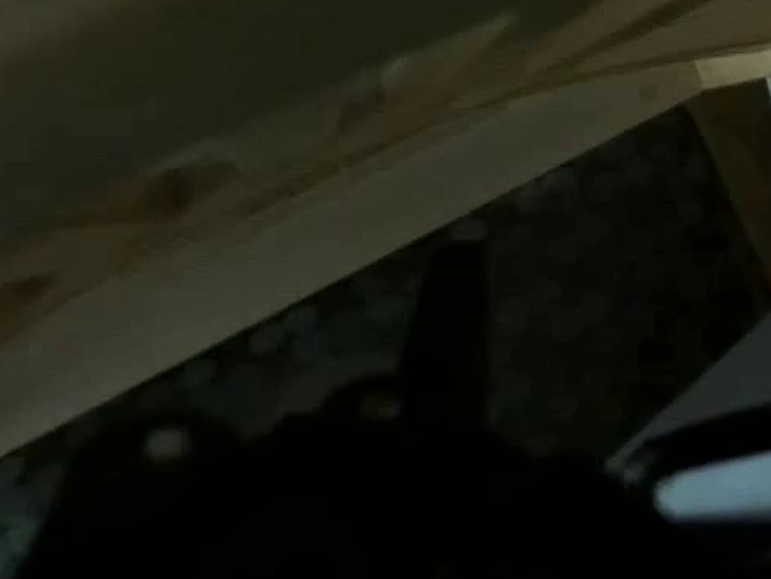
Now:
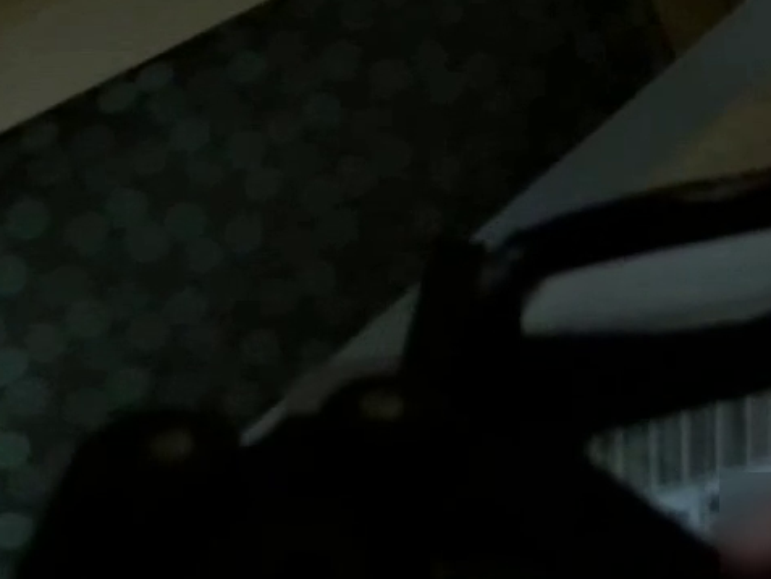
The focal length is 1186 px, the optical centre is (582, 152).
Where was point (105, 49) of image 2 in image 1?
[259, 294]
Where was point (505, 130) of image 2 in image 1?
[615, 366]
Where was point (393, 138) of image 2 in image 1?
[512, 374]
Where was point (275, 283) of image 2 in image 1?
hidden
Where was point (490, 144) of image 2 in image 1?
[601, 380]
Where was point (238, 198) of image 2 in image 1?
hidden
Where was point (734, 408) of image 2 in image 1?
out of view
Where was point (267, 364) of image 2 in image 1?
out of view
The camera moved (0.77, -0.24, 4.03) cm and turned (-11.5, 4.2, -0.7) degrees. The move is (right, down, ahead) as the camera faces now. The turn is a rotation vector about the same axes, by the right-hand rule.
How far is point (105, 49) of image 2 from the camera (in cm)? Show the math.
In image 1: (259, 294)
Lens distortion: small
With the camera's turn undone = (259, 294) rotated by (11.5, -4.2, 0.7) degrees = (164, 51)
Parallax in x = 164 - 105 = 59 px
Pixels from centre = 164 - 582 = -418 px
Depth = (focal length · move right - pixels from centre · move ahead) / parallax = (1186 · 0.77 - (-418) · 4.03) / 59 = (913.22 - (-1684.54)) / 59 = 2597.76 / 59 = 44.0 cm
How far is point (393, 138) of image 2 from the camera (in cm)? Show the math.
In image 1: (512, 374)
Lens distortion: small
With the camera's turn undone = (512, 374) rotated by (11.5, -4.2, 0.7) degrees = (425, 133)
Parallax in x = 425 - 393 = 32 px
Pixels from centre = 425 - 582 = -157 px
Depth = (focal length · move right - pixels from centre · move ahead) / parallax = (1186 · 0.77 - (-157) · 4.03) / 32 = (913.22 - (-632.71)) / 32 = 1545.93 / 32 = 48.3 cm
